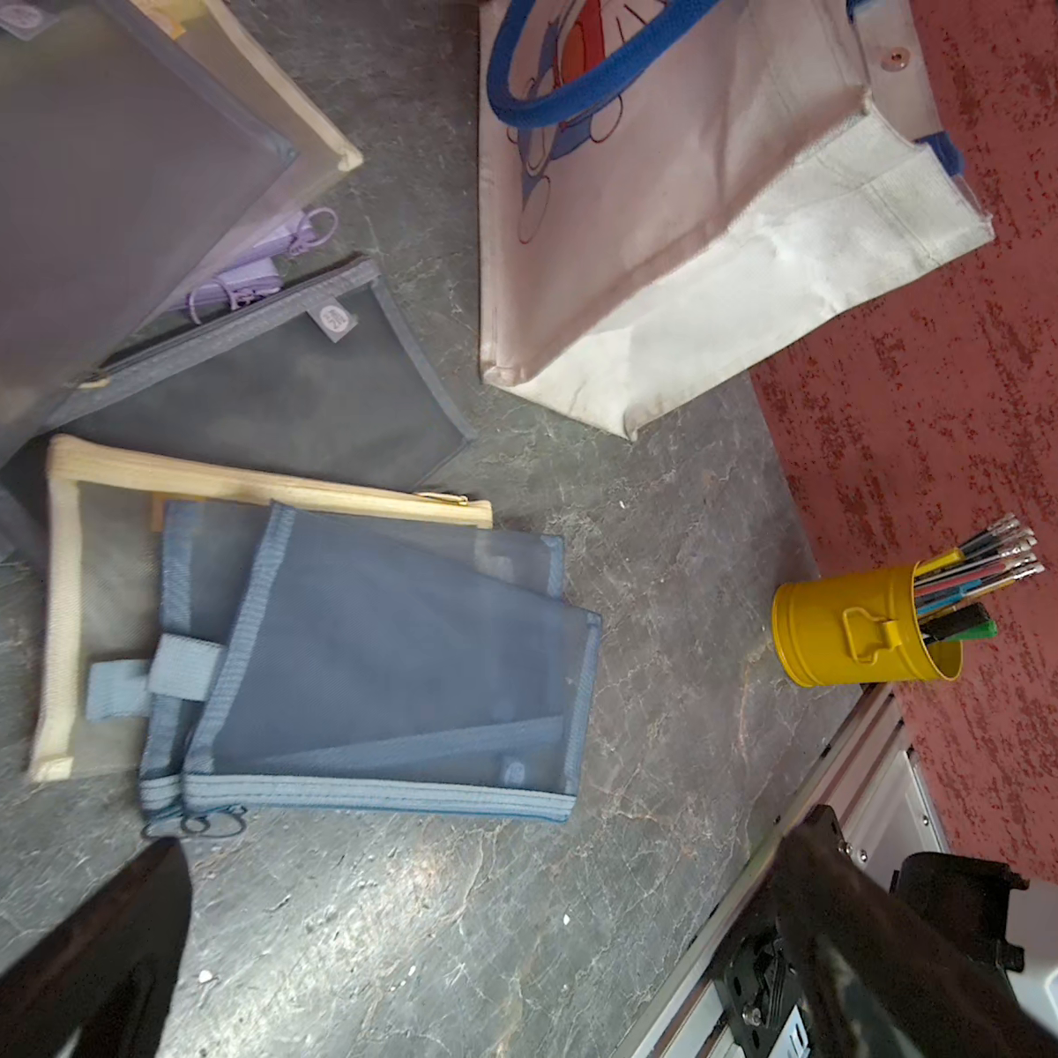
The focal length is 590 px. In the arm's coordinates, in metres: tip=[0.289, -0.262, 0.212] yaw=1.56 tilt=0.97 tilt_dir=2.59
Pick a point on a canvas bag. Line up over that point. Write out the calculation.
Canvas bag: pixel (688, 222)
Going straight down, the gripper lands at: (212, 788)
Gap right in the picture ≈ 0.154 m
Gap up in the picture ≈ 0.239 m
Picture right, in the arm's axes = (cos(yaw), sin(yaw)) = (cos(1.56), sin(1.56)) = (0.011, 1.000)
Picture up, in the arm's axes = (-sin(yaw), cos(yaw)) = (-1.000, 0.011)
Move = gap right × picture right + gap up × picture up = 0.154 × (0.011, 1.000) + 0.239 × (-1.000, 0.011) = (-0.237, 0.157) m
Goal = tip + move = (0.289, -0.262) + (-0.237, 0.157) = (0.052, -0.105) m
Length of the move = √((-0.237)² + 0.157²) = 0.284 m
Lined up already (within 0.02 m)? 0.284 ≥ 0.02, so no
